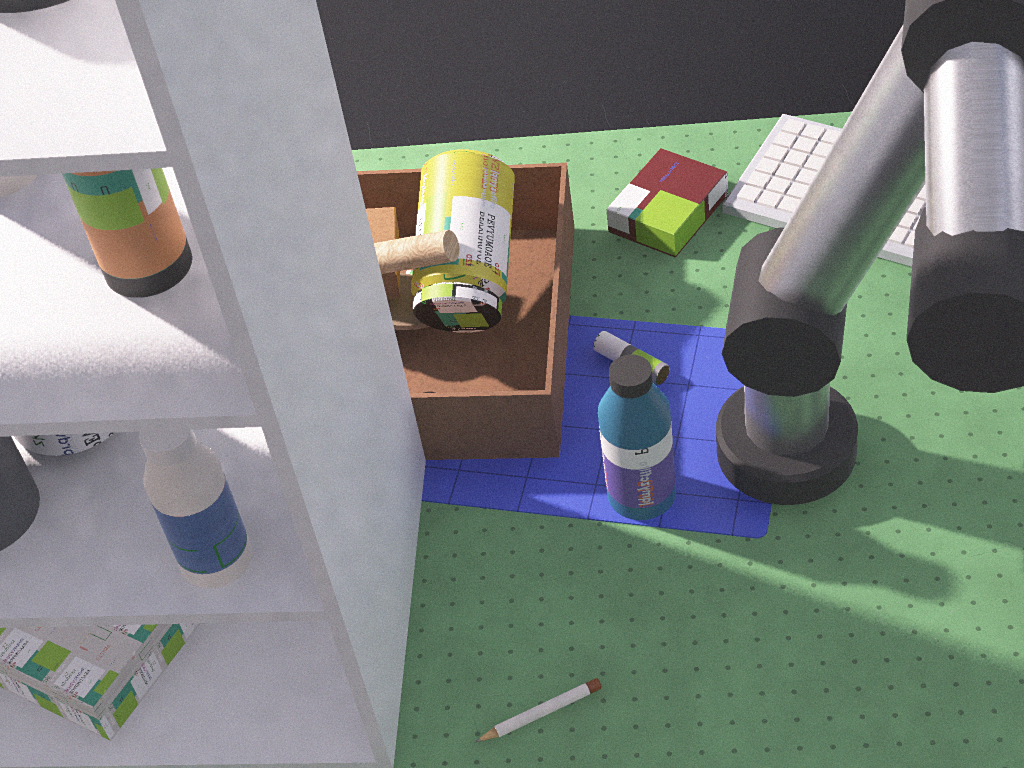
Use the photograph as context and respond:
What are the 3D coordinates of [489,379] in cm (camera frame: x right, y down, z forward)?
(-1.8, -0.4, 141.6)

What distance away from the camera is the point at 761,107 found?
2795 mm

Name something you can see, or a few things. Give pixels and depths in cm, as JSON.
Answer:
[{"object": "battery", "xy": [621, 347], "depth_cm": 140.2}, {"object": "box", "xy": [667, 202], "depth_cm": 149.6}]

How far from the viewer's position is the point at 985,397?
1350 millimetres

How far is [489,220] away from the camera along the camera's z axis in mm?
1376

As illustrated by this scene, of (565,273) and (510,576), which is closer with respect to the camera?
(510,576)

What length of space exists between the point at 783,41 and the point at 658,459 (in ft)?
5.866

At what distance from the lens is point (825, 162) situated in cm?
111.0

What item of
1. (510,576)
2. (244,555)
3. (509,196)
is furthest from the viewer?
(509,196)

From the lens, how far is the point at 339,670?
1237mm

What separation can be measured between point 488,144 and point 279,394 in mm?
739

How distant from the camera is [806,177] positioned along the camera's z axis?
1.514 metres

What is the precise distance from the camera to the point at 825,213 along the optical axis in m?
1.111

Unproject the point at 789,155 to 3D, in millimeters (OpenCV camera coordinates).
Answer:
(245, -201, 1535)

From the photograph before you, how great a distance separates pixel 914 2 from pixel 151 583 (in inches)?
22.46

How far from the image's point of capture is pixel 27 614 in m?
1.073

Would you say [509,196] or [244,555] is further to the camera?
[509,196]

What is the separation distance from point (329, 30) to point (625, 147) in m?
1.584
